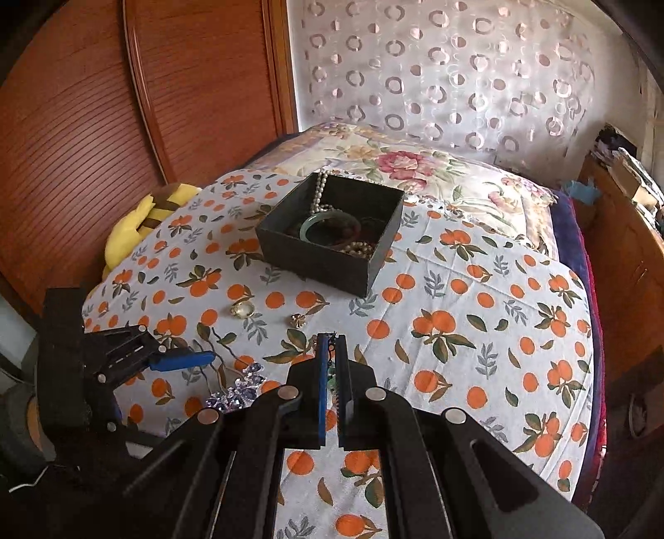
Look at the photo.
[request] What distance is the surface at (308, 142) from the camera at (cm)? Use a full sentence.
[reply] The camera sees the surface at (308, 142) at a depth of 112.4 centimeters.
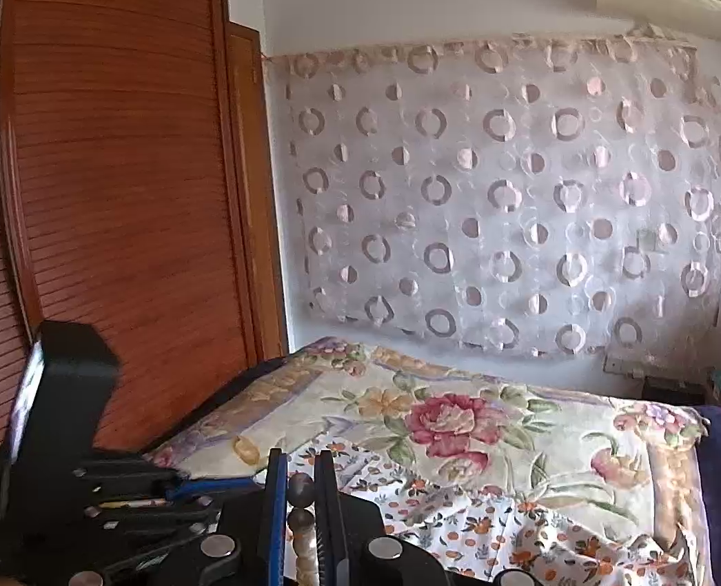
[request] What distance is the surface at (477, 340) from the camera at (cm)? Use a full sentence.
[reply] The camera sees the surface at (477, 340) at a depth of 204.2 centimeters.
